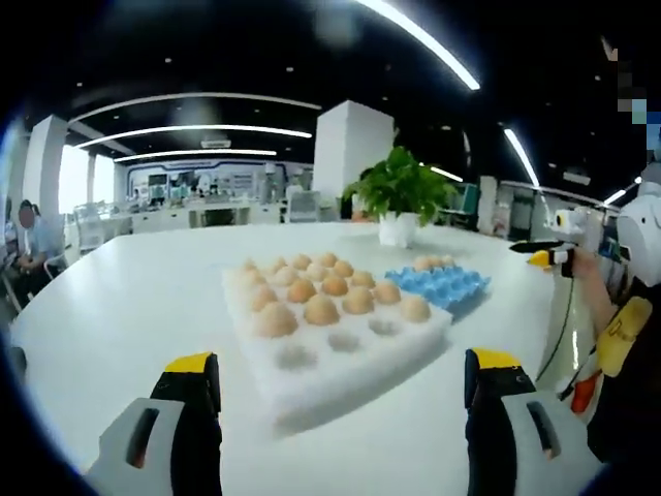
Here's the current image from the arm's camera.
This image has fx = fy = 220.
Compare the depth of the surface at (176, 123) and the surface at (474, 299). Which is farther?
The surface at (176, 123).
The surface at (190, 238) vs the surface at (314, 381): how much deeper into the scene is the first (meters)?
About 0.6 m.
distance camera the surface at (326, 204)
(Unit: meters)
About 3.2 m.
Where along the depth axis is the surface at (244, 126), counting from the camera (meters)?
About 4.1 m.
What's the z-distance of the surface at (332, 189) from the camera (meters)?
About 3.6 m.
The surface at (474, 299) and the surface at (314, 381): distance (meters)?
About 0.4 m.
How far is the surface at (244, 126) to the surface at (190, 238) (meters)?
About 4.6 m.
